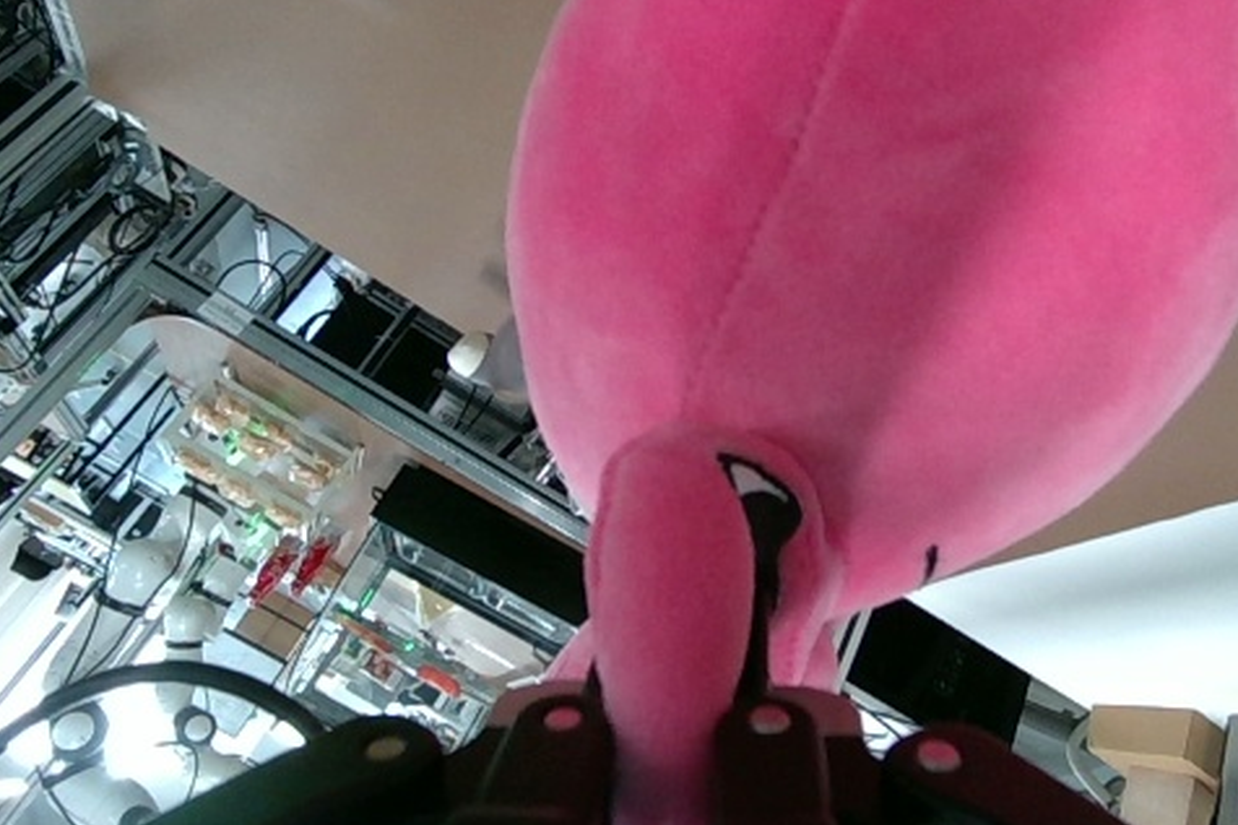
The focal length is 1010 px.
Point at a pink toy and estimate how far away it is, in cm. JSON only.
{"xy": [898, 152], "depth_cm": 14.9}
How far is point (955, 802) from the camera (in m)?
0.10
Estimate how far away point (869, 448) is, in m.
0.15
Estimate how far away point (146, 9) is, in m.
0.90
